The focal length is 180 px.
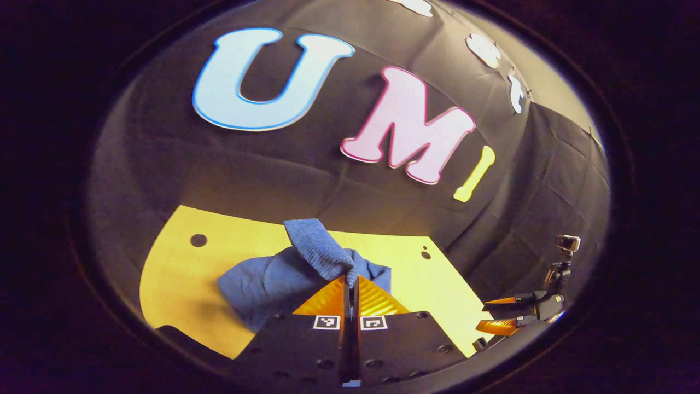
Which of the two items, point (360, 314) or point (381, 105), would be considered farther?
point (381, 105)

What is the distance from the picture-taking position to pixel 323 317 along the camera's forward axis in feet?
0.237

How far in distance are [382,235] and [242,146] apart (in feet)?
1.870

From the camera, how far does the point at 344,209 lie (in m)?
0.536

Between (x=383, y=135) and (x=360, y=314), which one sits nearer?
(x=360, y=314)

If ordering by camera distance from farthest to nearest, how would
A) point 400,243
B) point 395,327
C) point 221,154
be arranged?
point 400,243 → point 221,154 → point 395,327

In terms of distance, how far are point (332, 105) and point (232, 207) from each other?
389 millimetres

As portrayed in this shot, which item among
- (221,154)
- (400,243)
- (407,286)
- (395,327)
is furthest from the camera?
(400,243)

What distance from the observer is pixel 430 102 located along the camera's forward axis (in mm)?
354

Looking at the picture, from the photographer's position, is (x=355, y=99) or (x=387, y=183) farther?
(x=387, y=183)

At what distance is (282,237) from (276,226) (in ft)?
0.172

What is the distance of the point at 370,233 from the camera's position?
2.091 ft

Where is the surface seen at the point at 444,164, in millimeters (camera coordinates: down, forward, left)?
(-141, 501, -310)

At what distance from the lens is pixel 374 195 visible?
1.726 ft

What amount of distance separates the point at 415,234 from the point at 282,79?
29.29 inches

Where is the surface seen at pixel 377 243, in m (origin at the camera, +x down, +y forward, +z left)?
(0.168, 0.605, -0.098)

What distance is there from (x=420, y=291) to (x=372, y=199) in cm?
36.9

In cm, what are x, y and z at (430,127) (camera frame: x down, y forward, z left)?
(-23.5, 40.6, -22.2)

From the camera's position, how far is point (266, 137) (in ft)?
1.054

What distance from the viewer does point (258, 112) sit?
0.874 ft

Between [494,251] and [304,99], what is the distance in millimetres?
1073

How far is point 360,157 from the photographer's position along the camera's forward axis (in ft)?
1.375

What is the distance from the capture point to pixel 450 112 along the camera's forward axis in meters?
0.390
